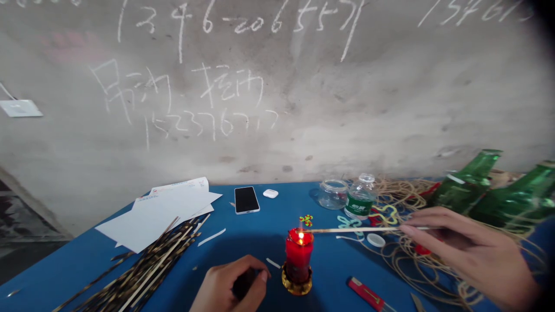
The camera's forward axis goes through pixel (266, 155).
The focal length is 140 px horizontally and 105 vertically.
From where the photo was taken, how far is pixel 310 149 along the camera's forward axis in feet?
1.96

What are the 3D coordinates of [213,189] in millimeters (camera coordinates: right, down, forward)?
(-232, 199, 598)

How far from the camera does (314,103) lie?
1.655 feet

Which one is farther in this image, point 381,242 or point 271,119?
point 271,119

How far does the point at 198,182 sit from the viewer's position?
0.64 meters

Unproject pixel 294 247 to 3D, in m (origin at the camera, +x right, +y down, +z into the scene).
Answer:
(0.040, 0.174, 0.195)

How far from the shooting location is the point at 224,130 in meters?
0.55

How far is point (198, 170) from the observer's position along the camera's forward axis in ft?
2.09

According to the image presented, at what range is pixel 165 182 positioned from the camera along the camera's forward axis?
66.9 cm

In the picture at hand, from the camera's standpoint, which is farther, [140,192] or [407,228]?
[140,192]

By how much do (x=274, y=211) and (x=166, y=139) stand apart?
0.56 meters

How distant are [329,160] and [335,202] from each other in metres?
0.24

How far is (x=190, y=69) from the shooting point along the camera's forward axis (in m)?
0.45

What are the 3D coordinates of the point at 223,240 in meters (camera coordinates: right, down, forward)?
(-0.106, 0.283, 0.341)

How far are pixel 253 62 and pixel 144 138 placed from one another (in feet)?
1.86

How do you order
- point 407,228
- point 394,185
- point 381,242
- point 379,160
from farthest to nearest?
point 379,160, point 394,185, point 381,242, point 407,228

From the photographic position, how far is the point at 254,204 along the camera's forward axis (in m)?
0.47

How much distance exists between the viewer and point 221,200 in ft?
1.67

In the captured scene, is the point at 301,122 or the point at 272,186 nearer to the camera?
the point at 301,122

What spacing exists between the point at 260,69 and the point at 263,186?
1.917ft

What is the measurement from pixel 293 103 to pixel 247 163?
0.38m

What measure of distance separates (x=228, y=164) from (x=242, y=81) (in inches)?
17.03

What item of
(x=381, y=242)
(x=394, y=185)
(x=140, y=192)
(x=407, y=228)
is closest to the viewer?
(x=407, y=228)
